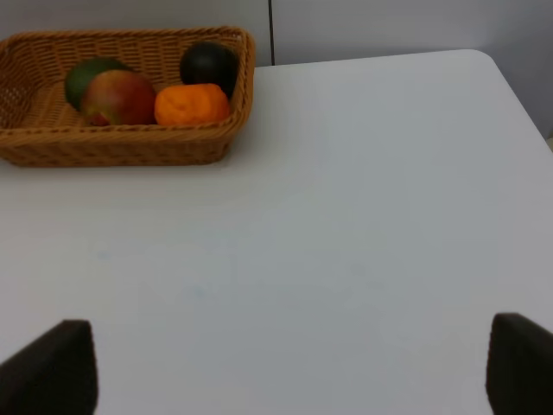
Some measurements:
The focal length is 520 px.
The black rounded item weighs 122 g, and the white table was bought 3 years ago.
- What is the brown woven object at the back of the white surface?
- It is a wicker basket.
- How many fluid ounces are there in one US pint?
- There are 16 US fluid ounces in one US pint.
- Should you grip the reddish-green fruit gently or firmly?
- Gently
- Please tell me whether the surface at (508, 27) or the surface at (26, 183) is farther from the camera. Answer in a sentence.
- Out of the surface at (508, 27) and the surface at (26, 183), the one further from the camera is the surface at (508, 27).
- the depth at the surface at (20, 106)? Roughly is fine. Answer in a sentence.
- The surface at (20, 106) lies at roughly 62 cm from the camera.
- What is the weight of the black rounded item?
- 122 g
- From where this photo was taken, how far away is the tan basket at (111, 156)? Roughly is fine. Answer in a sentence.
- From where the picture was taken, the tan basket at (111, 156) is about 53 cm away.
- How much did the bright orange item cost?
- I can't tell its price from a photo.
